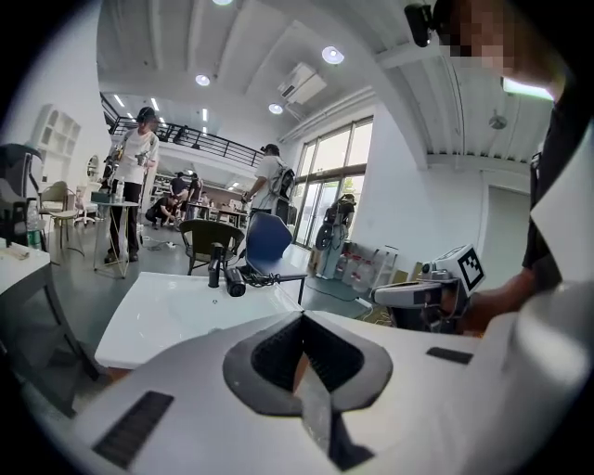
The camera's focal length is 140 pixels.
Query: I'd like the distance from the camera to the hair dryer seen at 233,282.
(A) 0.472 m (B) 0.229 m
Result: (A)
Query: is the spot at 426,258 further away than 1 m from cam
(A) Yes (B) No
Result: (A)
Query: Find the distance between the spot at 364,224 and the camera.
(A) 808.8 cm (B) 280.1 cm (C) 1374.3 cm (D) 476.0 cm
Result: (B)
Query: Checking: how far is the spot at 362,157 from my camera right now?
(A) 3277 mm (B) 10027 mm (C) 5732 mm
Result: (A)
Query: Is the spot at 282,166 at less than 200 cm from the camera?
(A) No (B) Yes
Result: (B)
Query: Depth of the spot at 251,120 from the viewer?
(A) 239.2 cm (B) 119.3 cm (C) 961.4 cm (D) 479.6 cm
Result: (D)
